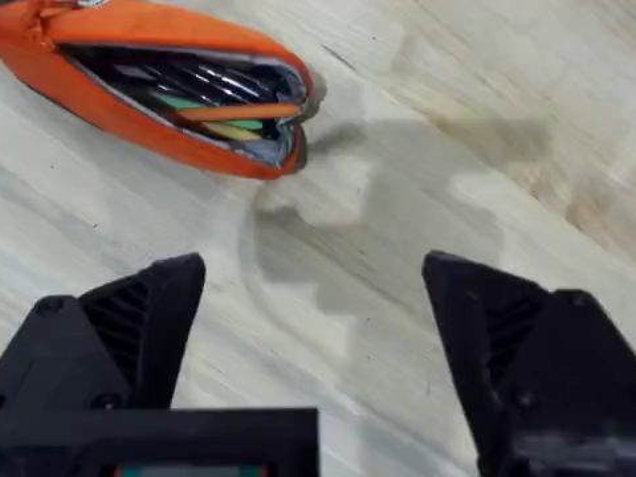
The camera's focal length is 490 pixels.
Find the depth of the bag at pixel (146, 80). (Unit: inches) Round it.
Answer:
13 inches
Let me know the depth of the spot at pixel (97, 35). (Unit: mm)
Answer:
281 millimeters
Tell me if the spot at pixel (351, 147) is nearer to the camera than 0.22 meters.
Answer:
No
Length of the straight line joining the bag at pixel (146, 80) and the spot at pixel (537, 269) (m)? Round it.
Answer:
0.33 meters
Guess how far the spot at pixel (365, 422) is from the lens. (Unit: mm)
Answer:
428 millimeters
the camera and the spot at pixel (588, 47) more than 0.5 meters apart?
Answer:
No
